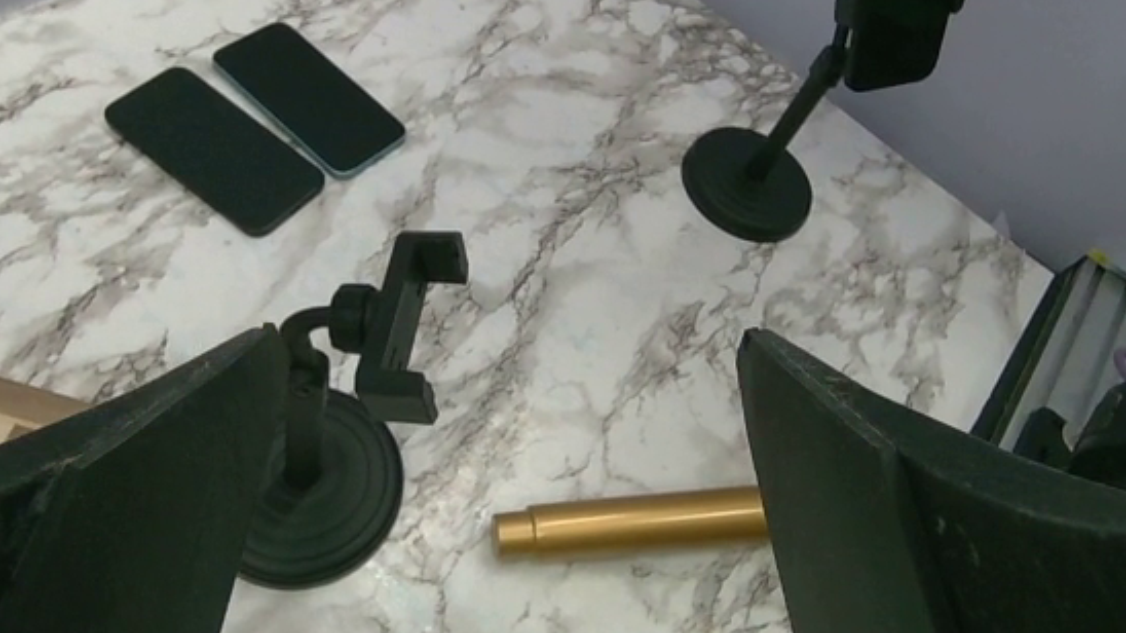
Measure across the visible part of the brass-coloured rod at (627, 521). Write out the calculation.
Physical size ≈ 2.9 cm
Edges: (626, 499), (630, 552)
Apparent size = sqrt((630 - 626)^2 + (552 - 499)^2) = 53 px
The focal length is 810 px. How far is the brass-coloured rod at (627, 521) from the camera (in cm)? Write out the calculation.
Distance = focal length * physical size / apparent size = 810 * 2.9 / 53 = 44.3 cm
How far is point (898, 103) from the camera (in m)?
0.776
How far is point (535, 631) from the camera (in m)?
0.439
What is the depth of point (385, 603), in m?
0.428
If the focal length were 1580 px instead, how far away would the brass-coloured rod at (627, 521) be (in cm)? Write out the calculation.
Distance = focal length * physical size / apparent size = 1580 * 2.9 / 53 = 86.5 cm
